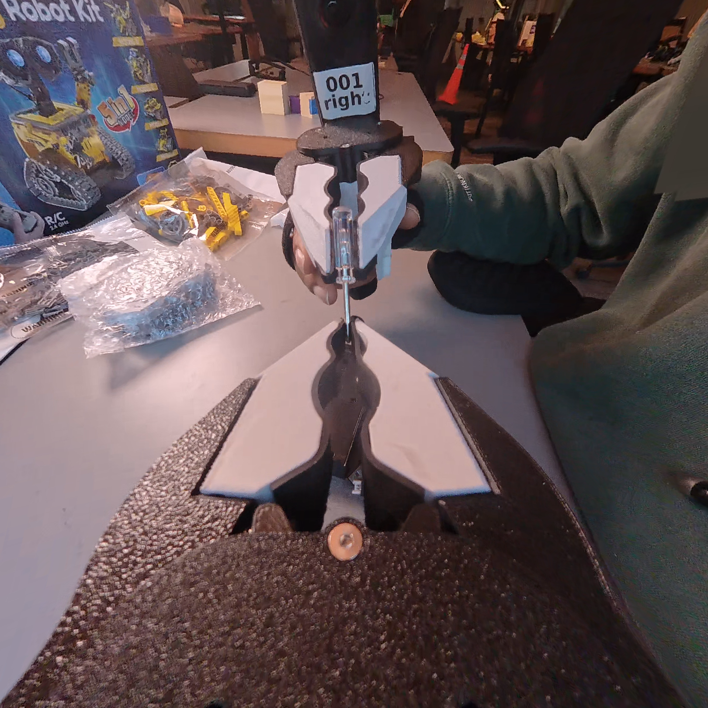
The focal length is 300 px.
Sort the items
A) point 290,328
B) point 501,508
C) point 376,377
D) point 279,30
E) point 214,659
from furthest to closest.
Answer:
point 279,30 → point 290,328 → point 376,377 → point 501,508 → point 214,659

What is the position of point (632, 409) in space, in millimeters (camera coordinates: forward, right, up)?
(186, 174, -35)

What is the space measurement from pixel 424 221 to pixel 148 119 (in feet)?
1.542

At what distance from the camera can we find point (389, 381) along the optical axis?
95 millimetres

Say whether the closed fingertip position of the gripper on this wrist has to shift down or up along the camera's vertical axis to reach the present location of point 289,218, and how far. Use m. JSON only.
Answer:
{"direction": "up", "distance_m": 0.076}

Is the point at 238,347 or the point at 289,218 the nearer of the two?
the point at 289,218

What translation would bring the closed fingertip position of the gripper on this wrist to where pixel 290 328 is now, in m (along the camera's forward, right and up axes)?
(0.155, -0.066, 0.012)

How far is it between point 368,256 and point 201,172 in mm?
459

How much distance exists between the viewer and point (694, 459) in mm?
153

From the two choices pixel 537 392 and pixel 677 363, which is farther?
pixel 537 392

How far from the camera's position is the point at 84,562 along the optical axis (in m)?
0.172

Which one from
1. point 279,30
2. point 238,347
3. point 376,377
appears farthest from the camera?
point 279,30

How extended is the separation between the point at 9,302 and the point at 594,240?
598 mm

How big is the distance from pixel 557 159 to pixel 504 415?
0.276m

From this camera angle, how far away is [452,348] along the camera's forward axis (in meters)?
0.300

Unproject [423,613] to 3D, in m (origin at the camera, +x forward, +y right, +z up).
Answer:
(0.044, 0.010, -0.038)

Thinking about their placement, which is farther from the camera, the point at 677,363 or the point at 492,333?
the point at 492,333

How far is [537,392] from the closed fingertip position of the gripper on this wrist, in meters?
0.195

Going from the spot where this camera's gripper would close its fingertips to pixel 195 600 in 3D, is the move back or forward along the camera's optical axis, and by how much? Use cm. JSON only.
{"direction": "back", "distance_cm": 10.8}

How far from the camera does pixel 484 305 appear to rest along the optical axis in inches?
12.95

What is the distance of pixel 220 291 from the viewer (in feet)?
1.042

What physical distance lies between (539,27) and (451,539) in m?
5.045

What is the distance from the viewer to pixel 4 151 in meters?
0.332

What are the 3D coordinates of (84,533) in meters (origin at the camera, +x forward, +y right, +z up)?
(0.181, -0.164, -0.109)

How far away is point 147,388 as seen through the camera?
250 mm

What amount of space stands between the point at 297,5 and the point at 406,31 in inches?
157.97

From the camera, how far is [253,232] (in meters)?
0.428
